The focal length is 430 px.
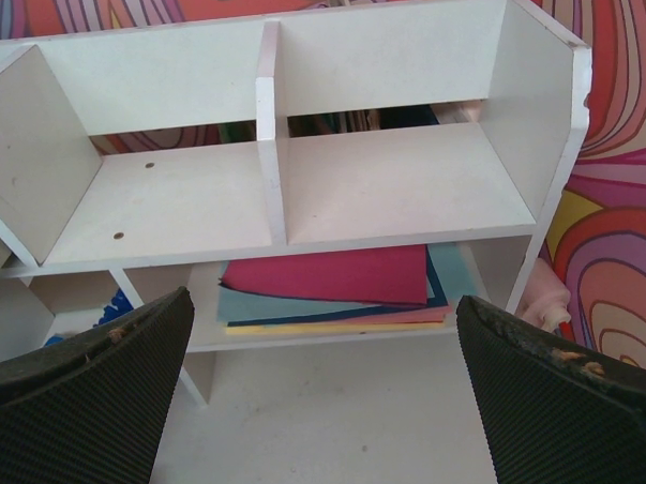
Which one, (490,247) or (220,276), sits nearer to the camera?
(490,247)

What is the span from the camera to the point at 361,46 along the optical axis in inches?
13.43

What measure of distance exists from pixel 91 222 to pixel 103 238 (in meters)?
0.026

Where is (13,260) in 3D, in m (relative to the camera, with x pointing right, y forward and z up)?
(-0.228, 0.313, -0.014)

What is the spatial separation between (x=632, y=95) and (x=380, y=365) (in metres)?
0.367

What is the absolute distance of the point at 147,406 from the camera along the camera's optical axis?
0.114 metres

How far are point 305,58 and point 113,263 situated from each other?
221 millimetres

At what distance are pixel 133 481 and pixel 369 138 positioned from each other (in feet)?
1.127

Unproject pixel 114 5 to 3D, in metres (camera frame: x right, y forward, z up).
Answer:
(-0.280, 0.576, 0.317)

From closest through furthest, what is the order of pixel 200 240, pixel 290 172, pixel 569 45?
pixel 569 45, pixel 200 240, pixel 290 172

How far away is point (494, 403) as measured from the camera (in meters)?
0.116

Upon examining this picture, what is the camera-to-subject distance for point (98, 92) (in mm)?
361

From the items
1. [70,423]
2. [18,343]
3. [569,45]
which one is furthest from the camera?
[18,343]

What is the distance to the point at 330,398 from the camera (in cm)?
48.3

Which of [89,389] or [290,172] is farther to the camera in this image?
[290,172]

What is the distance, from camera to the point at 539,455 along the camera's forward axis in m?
0.091

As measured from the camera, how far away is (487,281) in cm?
41.1

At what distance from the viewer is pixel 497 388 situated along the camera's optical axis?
0.113 metres

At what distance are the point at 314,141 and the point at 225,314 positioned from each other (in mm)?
185

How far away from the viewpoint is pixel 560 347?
0.094 m

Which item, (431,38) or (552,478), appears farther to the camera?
(431,38)

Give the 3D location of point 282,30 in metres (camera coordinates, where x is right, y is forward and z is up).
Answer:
(-0.031, 0.331, 0.164)

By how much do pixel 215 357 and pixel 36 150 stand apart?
12.18 inches
